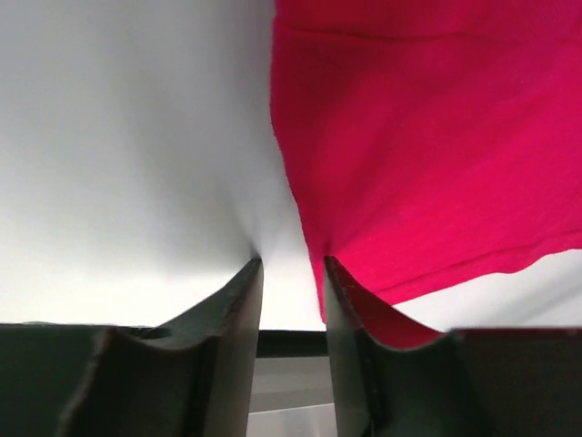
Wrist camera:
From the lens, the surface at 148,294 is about 0.151 m away.
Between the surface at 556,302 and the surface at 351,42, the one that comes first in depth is the surface at 351,42.
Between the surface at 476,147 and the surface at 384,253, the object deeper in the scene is the surface at 384,253.
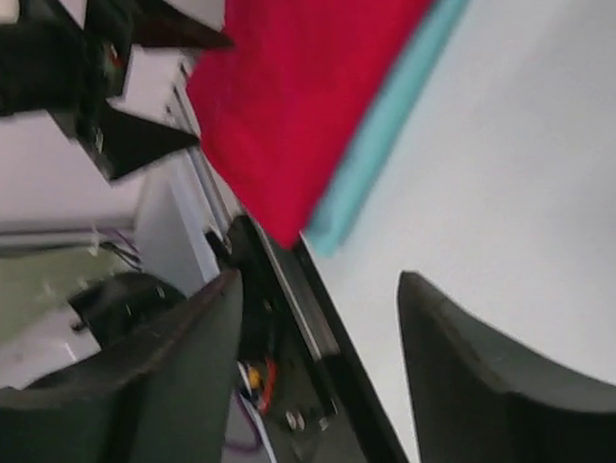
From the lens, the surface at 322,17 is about 0.325 m away.
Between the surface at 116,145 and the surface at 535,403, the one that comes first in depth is the surface at 535,403.
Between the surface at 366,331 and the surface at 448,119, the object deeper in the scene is the surface at 366,331.
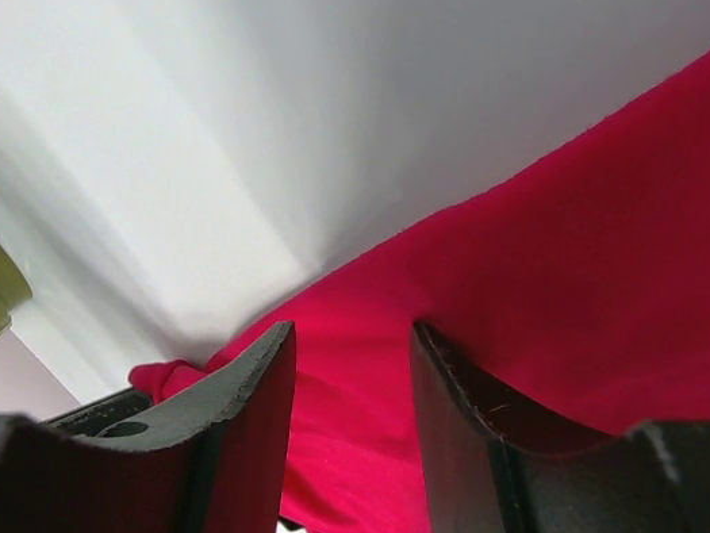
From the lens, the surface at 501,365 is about 0.139 m away.
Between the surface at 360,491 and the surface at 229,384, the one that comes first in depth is the surface at 229,384.
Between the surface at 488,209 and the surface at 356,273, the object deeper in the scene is the surface at 356,273.
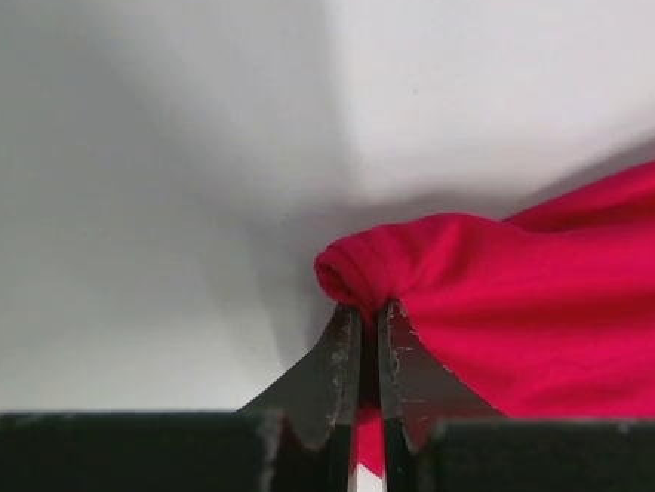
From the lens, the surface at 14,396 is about 0.153 m away.
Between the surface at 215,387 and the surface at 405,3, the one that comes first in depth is the surface at 405,3.
